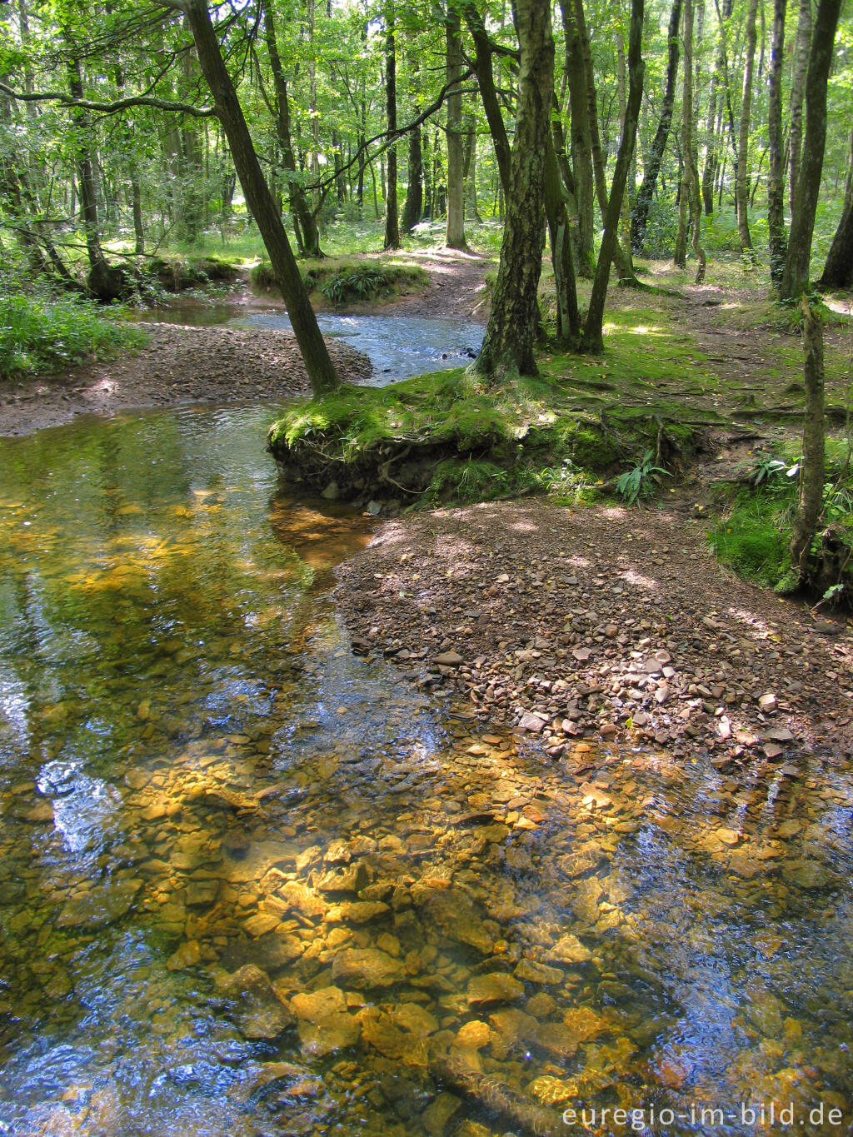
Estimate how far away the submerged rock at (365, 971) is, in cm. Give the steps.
Edges: (331, 971), (406, 968)
Real size ≈ 30.9 cm
Size in the image = √((406 − 331)² + (971 − 968)²) = 75 px
Focal length ≈ 660 px
Depth = focal length × real size ÷ size in the image = 660 × 30.9 ÷ 75 = 271.9 cm
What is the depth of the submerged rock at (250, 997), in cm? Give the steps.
Edges: (235, 971), (275, 1037)
Real size ≈ 30.3 cm
Size in the image = √((275 − 235)² + (1037 − 971)²) = 77 px
Depth = focal length × real size ÷ size in the image = 660 × 30.3 ÷ 77 = 259.7 cm
